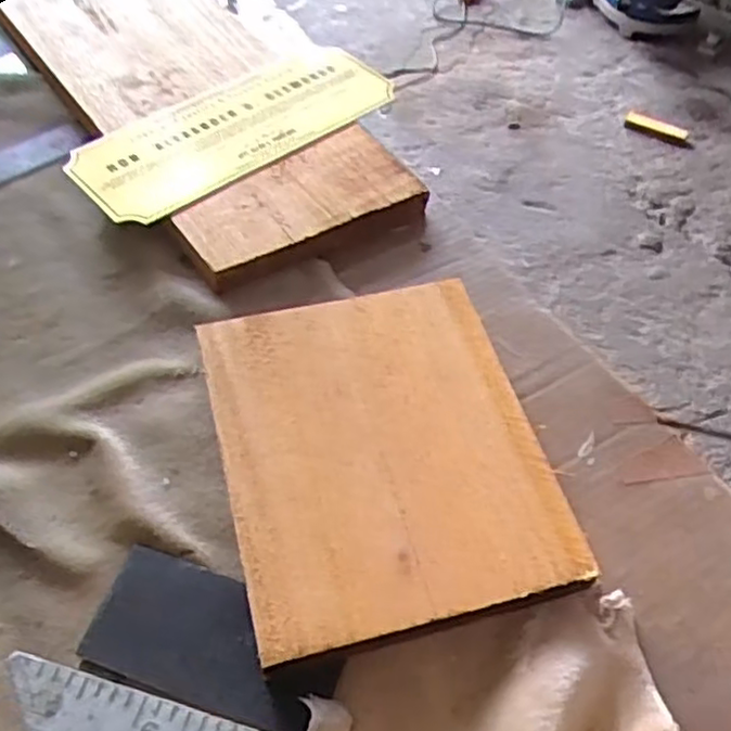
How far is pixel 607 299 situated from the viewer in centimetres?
145.4

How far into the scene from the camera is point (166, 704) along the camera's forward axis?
0.15 metres

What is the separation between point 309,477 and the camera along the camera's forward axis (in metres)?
0.34

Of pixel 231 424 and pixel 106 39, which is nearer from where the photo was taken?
pixel 231 424

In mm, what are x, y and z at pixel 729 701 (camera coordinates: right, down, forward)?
(148, 136, 307)

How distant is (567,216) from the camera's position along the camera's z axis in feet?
5.29

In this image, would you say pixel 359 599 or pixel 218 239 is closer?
pixel 359 599

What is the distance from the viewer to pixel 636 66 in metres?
1.90

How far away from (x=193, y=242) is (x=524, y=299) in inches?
7.63

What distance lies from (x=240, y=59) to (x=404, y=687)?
1.434ft

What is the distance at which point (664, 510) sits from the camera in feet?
1.19

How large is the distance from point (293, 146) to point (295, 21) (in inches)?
68.08

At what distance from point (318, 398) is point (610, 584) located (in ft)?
0.52

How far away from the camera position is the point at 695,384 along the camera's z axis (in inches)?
54.09

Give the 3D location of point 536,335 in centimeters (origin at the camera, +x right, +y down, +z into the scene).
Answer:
(9.5, -1.7, 42.2)

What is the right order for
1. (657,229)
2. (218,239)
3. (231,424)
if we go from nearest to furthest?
(231,424)
(218,239)
(657,229)

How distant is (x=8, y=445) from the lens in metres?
0.36

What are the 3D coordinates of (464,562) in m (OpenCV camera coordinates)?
(0.042, 0.083, 0.317)

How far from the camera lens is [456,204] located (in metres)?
1.59

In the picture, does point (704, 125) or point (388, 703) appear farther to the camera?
point (704, 125)

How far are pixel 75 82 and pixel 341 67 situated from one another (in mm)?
186

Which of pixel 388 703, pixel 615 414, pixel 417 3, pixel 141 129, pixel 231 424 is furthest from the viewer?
pixel 417 3

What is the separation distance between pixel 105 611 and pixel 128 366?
130 millimetres
